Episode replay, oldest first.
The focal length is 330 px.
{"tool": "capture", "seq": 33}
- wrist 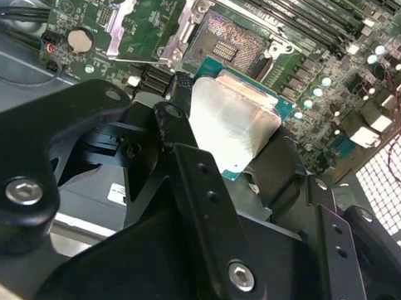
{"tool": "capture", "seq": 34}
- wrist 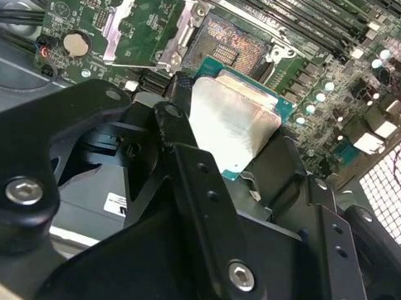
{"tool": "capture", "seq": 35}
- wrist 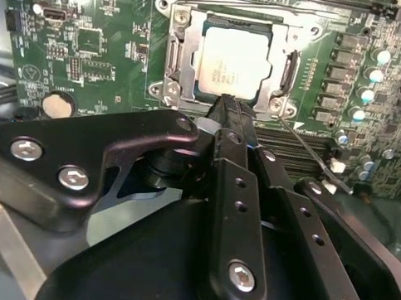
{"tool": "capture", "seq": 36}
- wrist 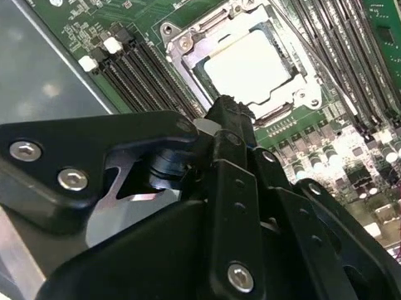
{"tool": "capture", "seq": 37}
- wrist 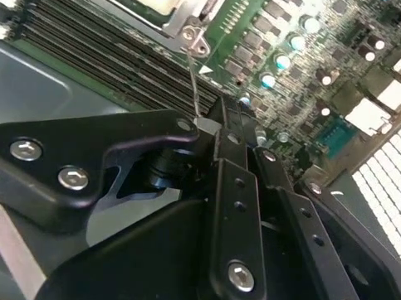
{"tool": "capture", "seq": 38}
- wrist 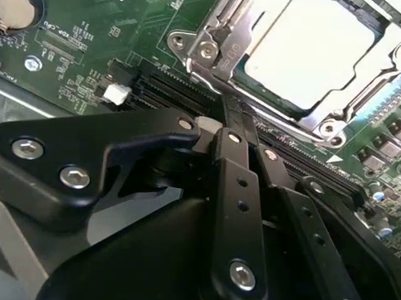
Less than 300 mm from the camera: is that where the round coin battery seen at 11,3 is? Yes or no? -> Yes.
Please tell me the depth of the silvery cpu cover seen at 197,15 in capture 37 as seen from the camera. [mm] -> 186
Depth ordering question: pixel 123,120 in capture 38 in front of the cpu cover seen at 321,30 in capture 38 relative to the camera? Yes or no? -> Yes.
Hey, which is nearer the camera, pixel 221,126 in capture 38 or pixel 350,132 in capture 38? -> pixel 221,126 in capture 38
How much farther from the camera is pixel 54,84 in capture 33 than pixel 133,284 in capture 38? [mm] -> 227
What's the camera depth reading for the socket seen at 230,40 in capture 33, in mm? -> 272
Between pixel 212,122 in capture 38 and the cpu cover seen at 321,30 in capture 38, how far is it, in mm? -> 57
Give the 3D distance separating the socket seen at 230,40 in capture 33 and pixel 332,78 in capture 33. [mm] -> 101
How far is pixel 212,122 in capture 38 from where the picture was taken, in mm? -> 132
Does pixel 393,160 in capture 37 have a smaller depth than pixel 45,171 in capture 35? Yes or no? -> No.
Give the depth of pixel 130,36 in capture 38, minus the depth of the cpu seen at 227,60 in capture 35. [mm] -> -60
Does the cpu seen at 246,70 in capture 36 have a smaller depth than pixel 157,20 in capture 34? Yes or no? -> Yes.
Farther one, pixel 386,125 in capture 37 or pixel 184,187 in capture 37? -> pixel 386,125 in capture 37
